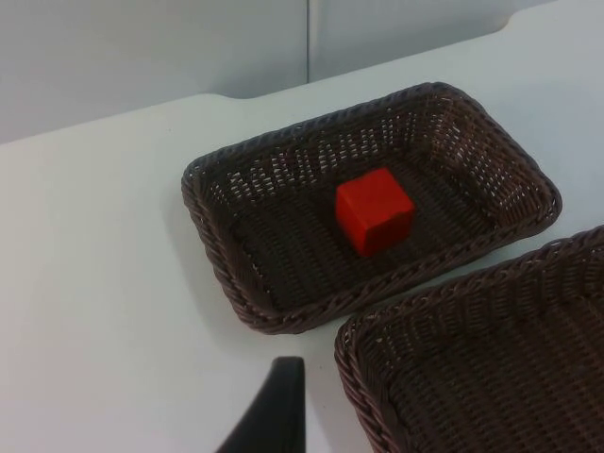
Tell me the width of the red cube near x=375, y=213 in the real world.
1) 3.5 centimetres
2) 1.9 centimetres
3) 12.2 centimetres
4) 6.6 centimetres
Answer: 4) 6.6 centimetres
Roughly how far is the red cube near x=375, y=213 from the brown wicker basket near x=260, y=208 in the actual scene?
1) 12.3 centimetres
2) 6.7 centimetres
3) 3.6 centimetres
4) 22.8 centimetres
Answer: 1) 12.3 centimetres
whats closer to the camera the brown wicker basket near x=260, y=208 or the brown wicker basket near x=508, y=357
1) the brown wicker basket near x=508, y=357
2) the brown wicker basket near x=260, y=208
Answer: 1) the brown wicker basket near x=508, y=357
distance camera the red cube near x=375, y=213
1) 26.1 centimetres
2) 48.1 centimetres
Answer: 2) 48.1 centimetres
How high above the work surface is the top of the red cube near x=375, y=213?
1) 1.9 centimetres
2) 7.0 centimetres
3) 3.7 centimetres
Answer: 2) 7.0 centimetres
